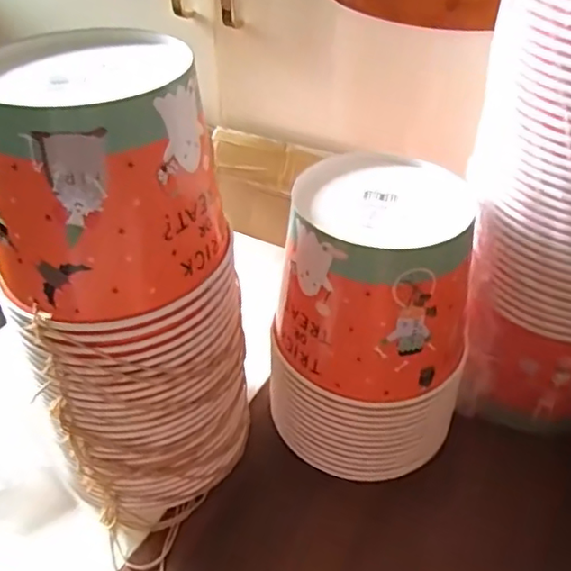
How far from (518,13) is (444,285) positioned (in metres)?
0.183

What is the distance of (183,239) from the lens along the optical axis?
1.214 feet

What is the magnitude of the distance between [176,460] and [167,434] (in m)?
0.030

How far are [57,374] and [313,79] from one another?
67.7cm

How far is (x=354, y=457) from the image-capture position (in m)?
0.500

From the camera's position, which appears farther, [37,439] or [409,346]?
[37,439]

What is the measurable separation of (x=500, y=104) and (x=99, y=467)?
1.249 ft

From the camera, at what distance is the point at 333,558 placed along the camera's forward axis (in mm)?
466

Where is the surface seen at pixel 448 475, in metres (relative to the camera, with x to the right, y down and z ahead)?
(0.133, 0.154, 0.507)

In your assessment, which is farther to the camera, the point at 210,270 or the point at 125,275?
the point at 210,270

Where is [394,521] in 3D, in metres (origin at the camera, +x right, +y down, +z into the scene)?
(0.085, 0.183, 0.485)

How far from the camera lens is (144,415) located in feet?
1.406

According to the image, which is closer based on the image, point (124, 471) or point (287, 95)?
point (124, 471)

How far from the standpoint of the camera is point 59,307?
0.362 meters

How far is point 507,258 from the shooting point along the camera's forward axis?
0.448 m

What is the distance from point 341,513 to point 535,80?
347 millimetres

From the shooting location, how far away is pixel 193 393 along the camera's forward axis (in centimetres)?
43.9

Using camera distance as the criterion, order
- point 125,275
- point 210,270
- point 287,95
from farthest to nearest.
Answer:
1. point 287,95
2. point 210,270
3. point 125,275

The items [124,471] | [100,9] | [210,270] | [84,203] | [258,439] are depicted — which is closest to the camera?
[84,203]

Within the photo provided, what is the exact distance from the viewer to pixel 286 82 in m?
0.943

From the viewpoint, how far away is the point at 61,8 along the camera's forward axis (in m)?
1.074

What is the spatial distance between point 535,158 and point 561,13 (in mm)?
92

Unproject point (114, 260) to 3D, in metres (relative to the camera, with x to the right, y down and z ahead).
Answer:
(-0.099, -0.015, 0.351)
